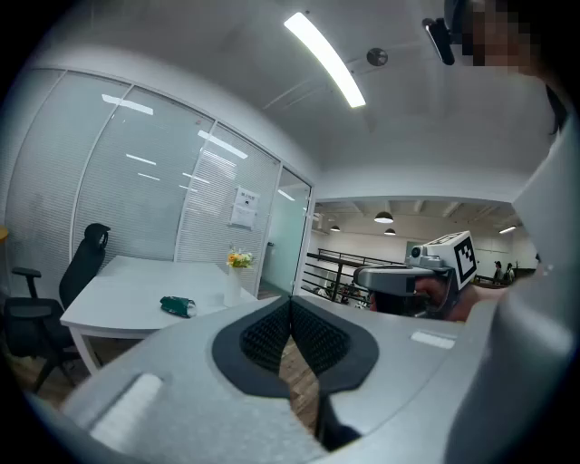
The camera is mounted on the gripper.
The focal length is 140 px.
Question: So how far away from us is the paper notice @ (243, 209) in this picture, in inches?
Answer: Approximately 67.7 inches.

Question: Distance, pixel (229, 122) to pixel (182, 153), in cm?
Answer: About 76.2 centimeters, straight-line.

